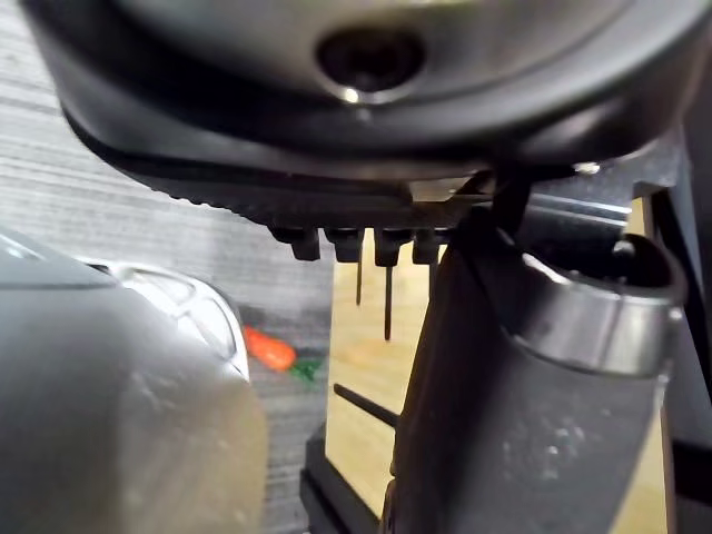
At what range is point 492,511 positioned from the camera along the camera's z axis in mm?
54

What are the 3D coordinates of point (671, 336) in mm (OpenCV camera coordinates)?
(38, 6, 42)

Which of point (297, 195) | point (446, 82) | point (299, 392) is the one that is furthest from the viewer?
point (299, 392)

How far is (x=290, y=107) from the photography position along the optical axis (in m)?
0.044

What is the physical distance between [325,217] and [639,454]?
0.069 meters

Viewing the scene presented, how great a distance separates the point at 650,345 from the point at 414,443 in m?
0.046

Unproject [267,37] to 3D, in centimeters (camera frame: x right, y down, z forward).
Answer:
(-1.2, -2.9, 3.8)

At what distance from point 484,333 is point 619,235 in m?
0.026

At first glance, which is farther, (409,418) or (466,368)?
(409,418)

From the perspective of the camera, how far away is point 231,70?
0.041m

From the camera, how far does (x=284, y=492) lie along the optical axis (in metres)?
0.606

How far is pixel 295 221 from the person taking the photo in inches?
3.22

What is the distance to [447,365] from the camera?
2.39 inches

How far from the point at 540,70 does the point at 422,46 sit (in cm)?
1.4

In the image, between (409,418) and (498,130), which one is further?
(409,418)

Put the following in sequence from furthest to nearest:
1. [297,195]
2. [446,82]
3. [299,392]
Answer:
[299,392]
[297,195]
[446,82]

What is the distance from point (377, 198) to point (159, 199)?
591 millimetres

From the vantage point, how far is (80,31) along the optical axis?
0.124 feet

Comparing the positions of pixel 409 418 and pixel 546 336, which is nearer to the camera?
pixel 546 336

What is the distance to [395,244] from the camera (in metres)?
0.113

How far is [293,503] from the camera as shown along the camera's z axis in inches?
24.16

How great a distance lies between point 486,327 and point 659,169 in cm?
3.5

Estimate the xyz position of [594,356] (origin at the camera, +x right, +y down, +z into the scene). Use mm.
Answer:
(30, 10, 44)
